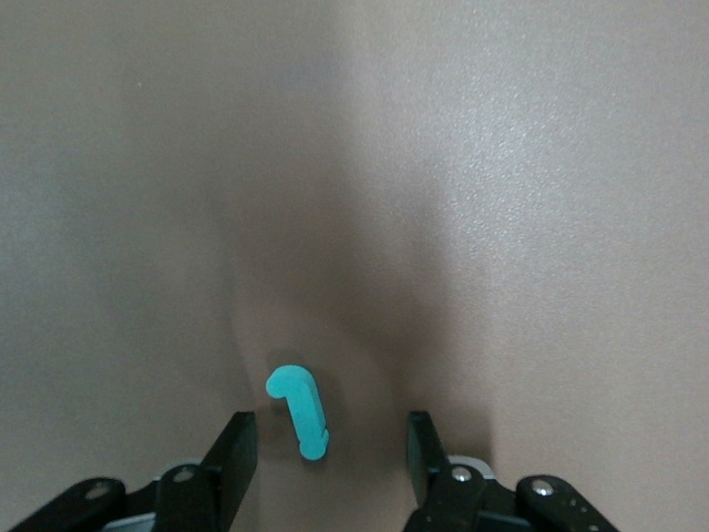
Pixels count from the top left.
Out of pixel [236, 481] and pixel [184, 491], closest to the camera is pixel [184, 491].
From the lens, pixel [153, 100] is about 5.7 inches away.
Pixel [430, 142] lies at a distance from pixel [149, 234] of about 4.0 inches.
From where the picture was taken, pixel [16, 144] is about 6.0 inches away.
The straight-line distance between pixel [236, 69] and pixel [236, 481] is 5.3 inches.
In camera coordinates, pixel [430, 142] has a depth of 5.5 inches.
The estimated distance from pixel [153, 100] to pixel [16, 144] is 2.1 inches.
